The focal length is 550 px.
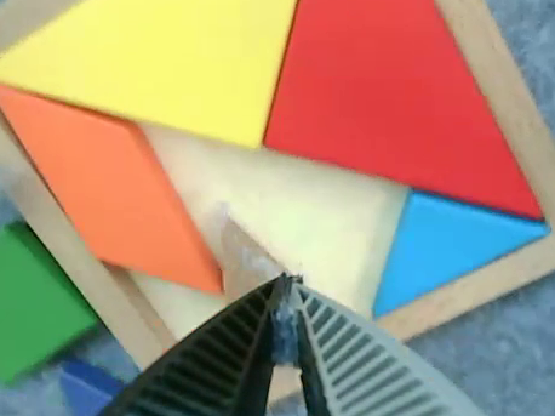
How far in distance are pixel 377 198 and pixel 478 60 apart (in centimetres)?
4.0

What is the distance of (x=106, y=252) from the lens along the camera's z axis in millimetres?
142

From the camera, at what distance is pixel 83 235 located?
142mm

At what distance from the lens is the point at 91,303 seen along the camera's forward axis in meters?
0.147

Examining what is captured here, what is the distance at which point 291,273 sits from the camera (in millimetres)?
144

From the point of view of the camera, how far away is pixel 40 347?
5.95 inches

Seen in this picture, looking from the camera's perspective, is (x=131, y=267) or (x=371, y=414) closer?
(x=371, y=414)

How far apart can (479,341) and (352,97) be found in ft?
0.247

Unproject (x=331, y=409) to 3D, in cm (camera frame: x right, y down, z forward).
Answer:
(0.8, 3.2, 8.5)

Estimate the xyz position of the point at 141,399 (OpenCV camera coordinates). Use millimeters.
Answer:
(-22, 31, 90)

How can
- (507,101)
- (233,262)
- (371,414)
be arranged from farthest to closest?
1. (233,262)
2. (507,101)
3. (371,414)

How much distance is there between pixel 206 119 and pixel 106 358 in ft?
0.256

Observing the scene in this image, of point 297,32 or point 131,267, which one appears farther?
point 131,267

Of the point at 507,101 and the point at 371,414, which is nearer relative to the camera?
the point at 371,414

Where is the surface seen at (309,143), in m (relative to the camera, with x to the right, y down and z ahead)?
(0.007, -0.015, 0.127)

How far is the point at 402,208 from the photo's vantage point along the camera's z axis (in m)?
0.132

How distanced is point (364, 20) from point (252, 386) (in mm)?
79

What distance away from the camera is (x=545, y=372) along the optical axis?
0.476 feet

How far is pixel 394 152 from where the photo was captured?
12.5 cm

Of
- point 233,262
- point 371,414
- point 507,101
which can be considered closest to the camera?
point 371,414

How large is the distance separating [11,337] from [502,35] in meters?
0.146

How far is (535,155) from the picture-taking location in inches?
4.81

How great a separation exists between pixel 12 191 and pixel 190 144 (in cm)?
4.5
